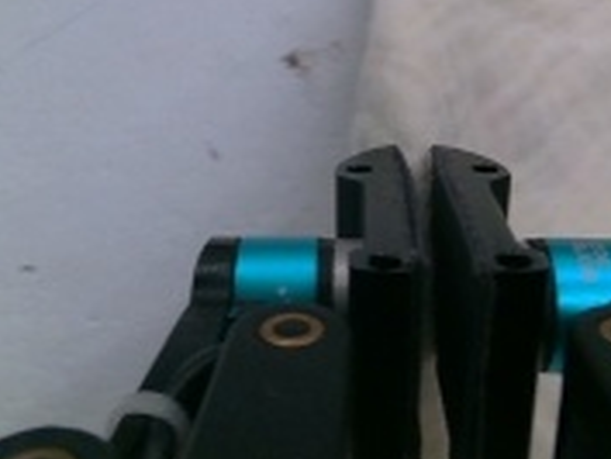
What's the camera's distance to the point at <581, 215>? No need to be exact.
0.14 m
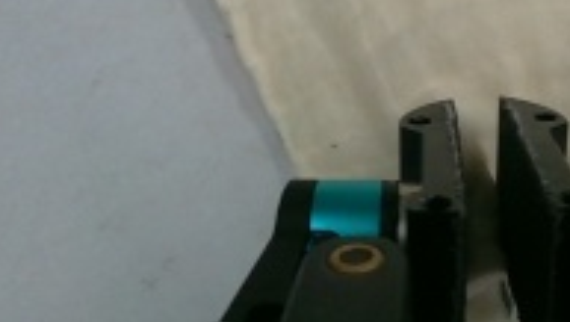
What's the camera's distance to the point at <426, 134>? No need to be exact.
0.09 m
